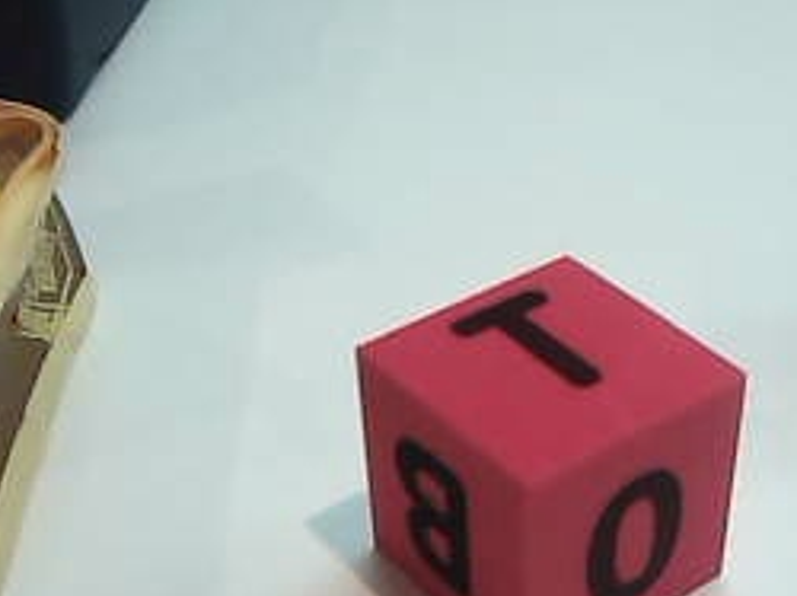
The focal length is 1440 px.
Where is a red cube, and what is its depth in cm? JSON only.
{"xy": [549, 422], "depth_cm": 24.7}
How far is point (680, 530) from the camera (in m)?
0.27
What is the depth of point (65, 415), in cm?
33.2
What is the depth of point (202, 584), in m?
0.29
